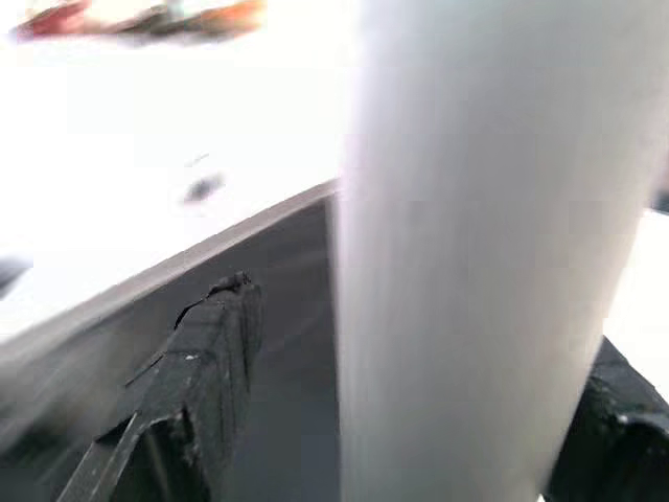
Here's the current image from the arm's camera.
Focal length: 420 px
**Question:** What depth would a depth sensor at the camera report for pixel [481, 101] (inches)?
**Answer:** 1.6 in

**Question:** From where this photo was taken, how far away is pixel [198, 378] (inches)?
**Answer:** 2.5 in

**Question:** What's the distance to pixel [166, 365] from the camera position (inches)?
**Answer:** 2.6 in

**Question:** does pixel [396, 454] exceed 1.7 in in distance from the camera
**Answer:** Yes

